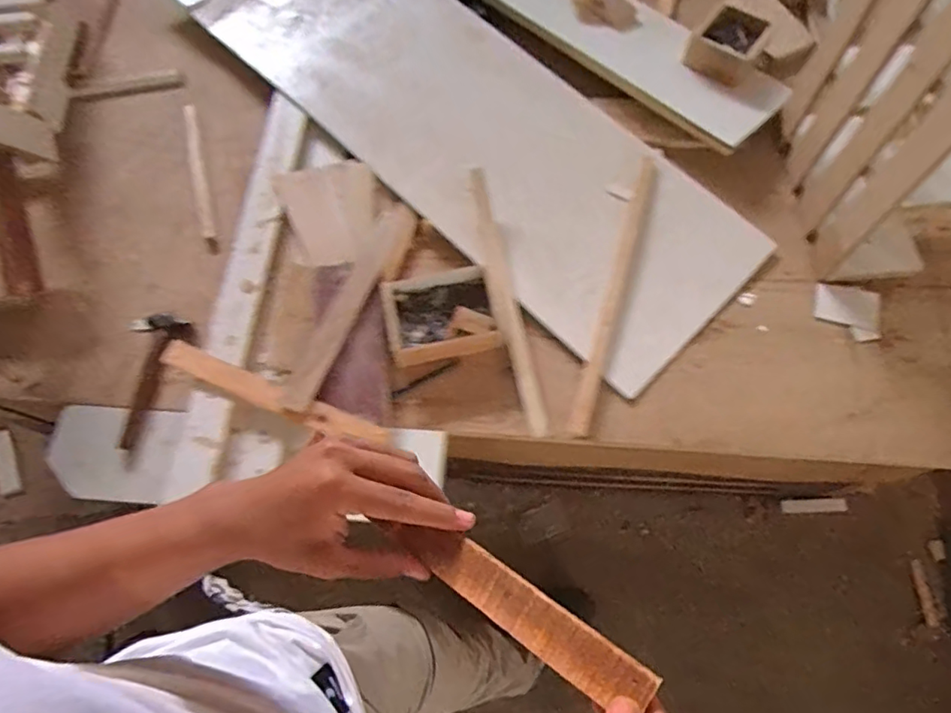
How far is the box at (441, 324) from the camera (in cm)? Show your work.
Opposite edges: (385, 330), (490, 308)
Real size ≈ 14.0 cm
Apparent size = √((490 − 385)² + (330 − 308)²) = 107 px
Focal length ≈ 560 px
Depth = focal length × real size / apparent size = 560 × 14.0 / 107 = 73.3 cm
